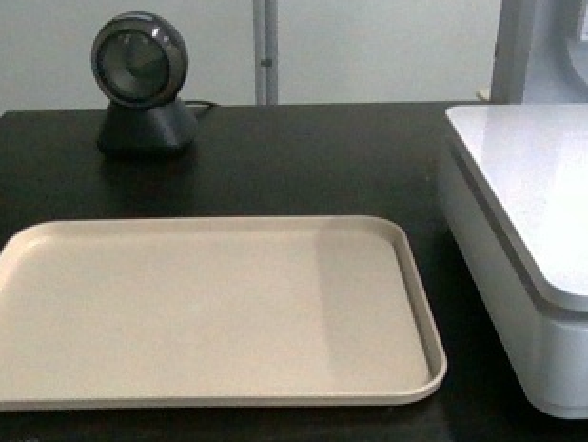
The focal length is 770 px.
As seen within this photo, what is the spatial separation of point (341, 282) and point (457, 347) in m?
0.102

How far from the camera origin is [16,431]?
0.408 meters

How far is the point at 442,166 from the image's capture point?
23.92 inches

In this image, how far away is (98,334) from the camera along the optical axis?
0.487m

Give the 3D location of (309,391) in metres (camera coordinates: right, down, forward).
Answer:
(0.009, 0.097, 0.430)

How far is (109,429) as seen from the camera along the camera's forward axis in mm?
410

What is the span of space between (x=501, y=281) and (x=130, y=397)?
0.221 m

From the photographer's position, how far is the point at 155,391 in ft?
1.419

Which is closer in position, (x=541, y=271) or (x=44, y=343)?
(x=541, y=271)

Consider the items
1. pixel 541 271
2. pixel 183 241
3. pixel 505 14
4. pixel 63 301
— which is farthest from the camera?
pixel 505 14

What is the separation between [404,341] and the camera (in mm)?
473

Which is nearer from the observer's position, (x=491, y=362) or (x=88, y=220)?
(x=491, y=362)

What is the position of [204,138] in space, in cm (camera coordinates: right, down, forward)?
(-9.4, -8.6, 81.0)

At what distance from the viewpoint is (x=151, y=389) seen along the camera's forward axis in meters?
0.435

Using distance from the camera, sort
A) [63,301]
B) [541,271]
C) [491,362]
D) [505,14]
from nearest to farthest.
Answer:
[541,271] < [491,362] < [63,301] < [505,14]

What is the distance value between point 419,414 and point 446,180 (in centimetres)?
22.8

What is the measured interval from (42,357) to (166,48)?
366 mm

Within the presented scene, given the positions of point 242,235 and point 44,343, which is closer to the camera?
point 44,343

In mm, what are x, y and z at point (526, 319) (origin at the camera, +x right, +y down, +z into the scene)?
(121, 52, 399)

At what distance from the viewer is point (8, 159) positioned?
2.500 ft

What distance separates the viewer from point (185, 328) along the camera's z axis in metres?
0.491

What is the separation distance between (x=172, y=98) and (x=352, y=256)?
29.1 centimetres

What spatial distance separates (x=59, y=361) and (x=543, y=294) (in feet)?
0.930
